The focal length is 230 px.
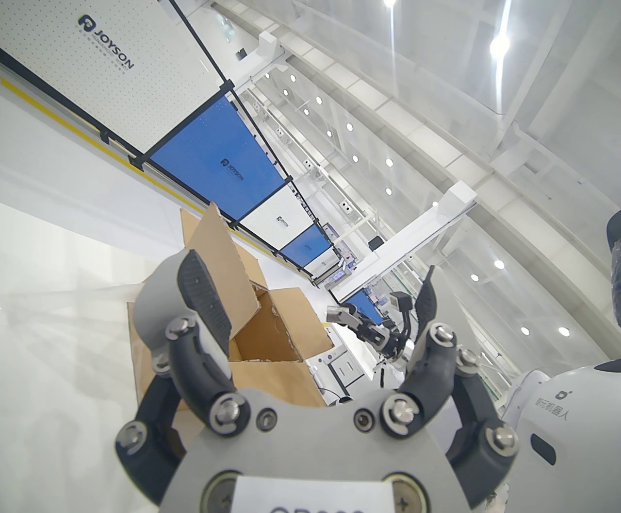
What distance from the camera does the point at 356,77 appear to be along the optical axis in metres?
9.145

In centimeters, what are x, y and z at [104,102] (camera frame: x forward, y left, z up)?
(167.0, 165.5, 120.3)

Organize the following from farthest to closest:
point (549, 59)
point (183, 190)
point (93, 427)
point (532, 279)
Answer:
point (532, 279) > point (549, 59) > point (183, 190) > point (93, 427)

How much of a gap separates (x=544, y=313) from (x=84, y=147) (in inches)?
453.44

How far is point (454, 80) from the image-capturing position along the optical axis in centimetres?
690.4

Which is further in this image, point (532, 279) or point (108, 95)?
point (532, 279)

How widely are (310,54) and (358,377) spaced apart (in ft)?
40.239

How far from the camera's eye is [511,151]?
6696 mm

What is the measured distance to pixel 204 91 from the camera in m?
1.995

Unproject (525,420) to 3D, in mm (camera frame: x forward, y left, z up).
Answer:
(348, -346, -273)

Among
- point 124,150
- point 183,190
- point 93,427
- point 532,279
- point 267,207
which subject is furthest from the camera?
point 532,279

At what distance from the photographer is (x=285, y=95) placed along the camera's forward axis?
10612 mm

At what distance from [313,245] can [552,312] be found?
8423 millimetres

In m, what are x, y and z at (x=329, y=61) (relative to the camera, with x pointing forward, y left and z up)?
(9.432, -0.563, 8.208)

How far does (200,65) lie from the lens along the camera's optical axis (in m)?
1.832

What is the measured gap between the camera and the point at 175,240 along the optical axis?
196.0 cm

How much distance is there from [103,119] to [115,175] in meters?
0.498

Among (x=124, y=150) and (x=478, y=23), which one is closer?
(x=124, y=150)

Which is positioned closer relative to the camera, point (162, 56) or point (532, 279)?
point (162, 56)

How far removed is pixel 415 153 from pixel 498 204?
11.021 ft

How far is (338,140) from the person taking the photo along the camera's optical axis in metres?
10.156

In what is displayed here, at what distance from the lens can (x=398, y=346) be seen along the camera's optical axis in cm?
51.1

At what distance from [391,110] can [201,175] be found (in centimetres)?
859.8
